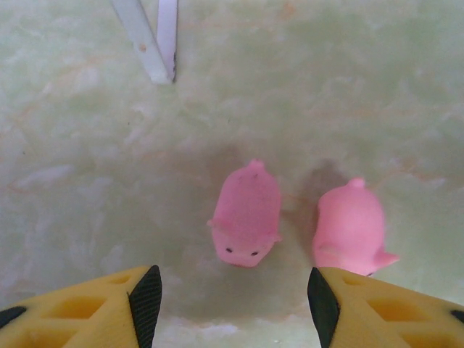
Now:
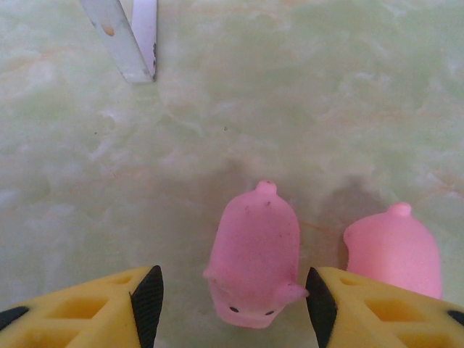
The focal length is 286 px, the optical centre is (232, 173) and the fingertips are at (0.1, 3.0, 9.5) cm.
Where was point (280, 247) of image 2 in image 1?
[263, 207]
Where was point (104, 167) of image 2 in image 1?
[135, 150]
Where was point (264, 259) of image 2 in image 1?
[252, 215]
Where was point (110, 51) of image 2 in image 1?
[141, 60]
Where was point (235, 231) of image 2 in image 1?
[230, 195]
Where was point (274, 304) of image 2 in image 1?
[258, 246]
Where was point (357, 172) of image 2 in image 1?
[332, 157]
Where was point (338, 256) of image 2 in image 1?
[313, 221]
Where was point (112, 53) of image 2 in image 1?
[142, 62]
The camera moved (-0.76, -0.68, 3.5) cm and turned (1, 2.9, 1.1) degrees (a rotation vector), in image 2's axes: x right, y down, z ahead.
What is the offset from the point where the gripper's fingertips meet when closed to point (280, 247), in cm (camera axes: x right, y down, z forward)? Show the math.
In image 1: (263, 207)
Lens distortion: small
With the camera's turn undone = (263, 207) rotated by (-1, -2.9, -1.1) degrees = (249, 211)
Disparity in y = 211 - 247 = -36 px
Pixels from centre = 211 - 173 = 38 px
Depth = (focal length * move down - pixels from centre * move ahead) / disparity = (286 * (-0.68) - 38 * 3.5) / (-36) = (-194.48 - 133) / (-36) = -327.48 / (-36) = 9.1 cm
Right of the camera = (x - centre x) * depth / focal length = (280 - 232) * 9.1 / 286 = 1.5 cm
Down from the camera = (y - centre y) * depth / focal length = (247 - 173) * 9.1 / 286 = 2.4 cm
From the fingertips = (right, down, depth) - fingertips = (1.5, 2.4, 9.1) - (0.1, 3.0, 9.5) = (1.4, -0.6, -0.4) cm
Between the fingers? yes
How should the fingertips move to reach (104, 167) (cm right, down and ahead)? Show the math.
In image 1: (135, 150)
Lens distortion: small
With the camera's turn undone = (135, 150) rotated by (-1, -2.9, -1.1) degrees = (118, 157)
Disparity in x = 118 - 104 = 14 px
Pixels from centre = 118 - 232 = -114 px
Depth = (focal length * move right - pixels from centre * move ahead) / disparity = (286 * (-0.76) - (-114) * 3.5) / 14 = (-217.36 - (-399)) / 14 = 181.64 / 14 = 13.0 cm
Right of the camera = (x - centre x) * depth / focal length = (104 - 232) * 13.0 / 286 = -5.8 cm
Down from the camera = (y - centre y) * depth / focal length = (167 - 173) * 13.0 / 286 = -0.3 cm
From the fingertips = (right, down, depth) - fingertips = (-5.8, -0.3, 13.0) - (0.1, 3.0, 9.5) = (-5.9, -3.3, 3.5) cm
Between the fingers? no
